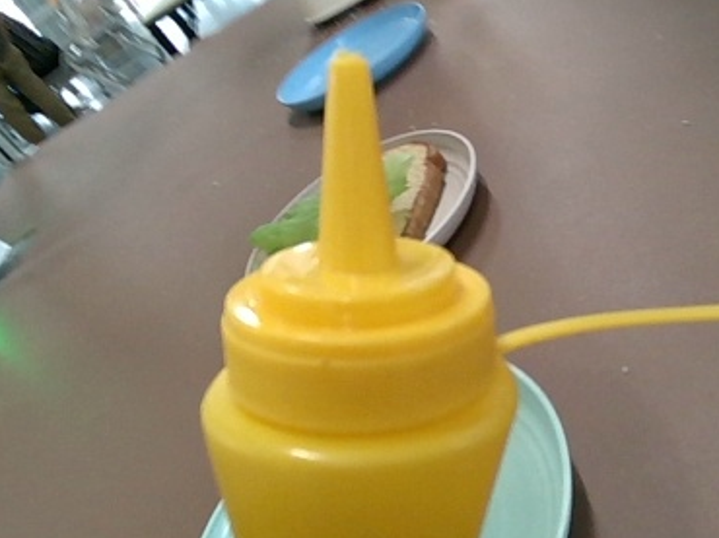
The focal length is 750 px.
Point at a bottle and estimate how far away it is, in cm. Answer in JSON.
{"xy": [362, 434], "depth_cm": 9.1}
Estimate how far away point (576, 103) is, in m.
0.568
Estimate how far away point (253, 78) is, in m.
1.112
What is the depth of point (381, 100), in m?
0.783
